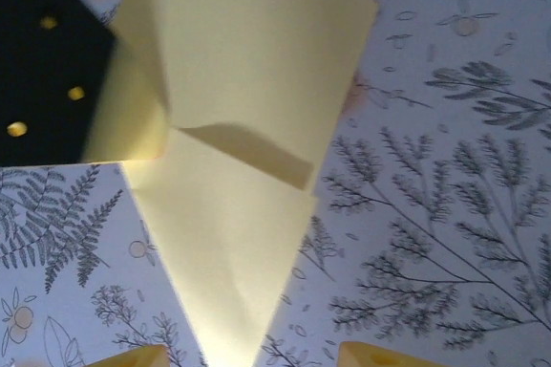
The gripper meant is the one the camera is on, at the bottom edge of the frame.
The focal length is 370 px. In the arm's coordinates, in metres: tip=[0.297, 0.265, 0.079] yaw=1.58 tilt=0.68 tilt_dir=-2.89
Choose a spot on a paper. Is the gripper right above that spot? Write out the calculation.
Paper: at (249, 69)
Spot straight below the gripper: (282, 337)
Offset right in the picture ≈ -0.010 m
Offset up in the picture ≈ 0.123 m
Picture right, in the arm's axes = (cos(yaw), sin(yaw)) = (cos(1.58), sin(1.58)) = (-0.009, 1.000)
Picture up, in the arm's axes = (-sin(yaw), cos(yaw)) = (-1.000, -0.009)
Move = offset right * picture right + offset up * picture up = -0.010 * (-0.009, 1.000) + 0.123 * (-1.000, -0.009) = (-0.123, -0.011) m
Target = tip + move = (0.297, 0.265) + (-0.123, -0.011) = (0.174, 0.254) m
Length of the move = sqrt((-0.123)^2 + (-0.011)^2) = 0.123 m
Lined up (within 0.02 m)? 0.123 >= 0.02, so no
